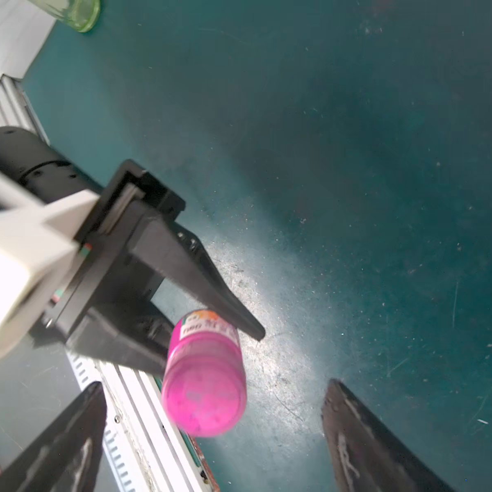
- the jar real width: 0.032 meters.
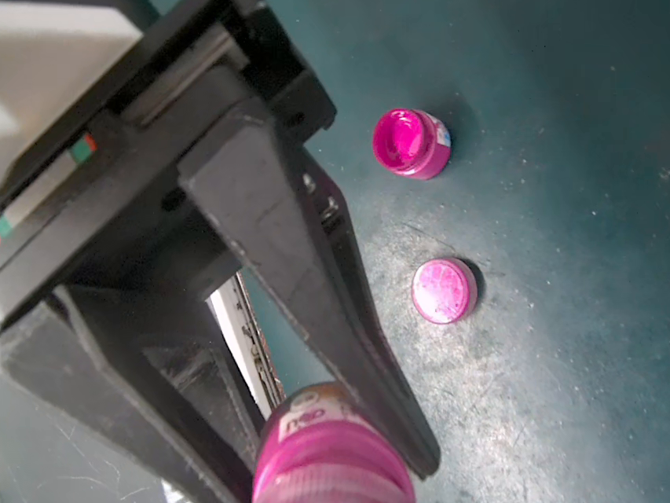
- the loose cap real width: 0.034 meters.
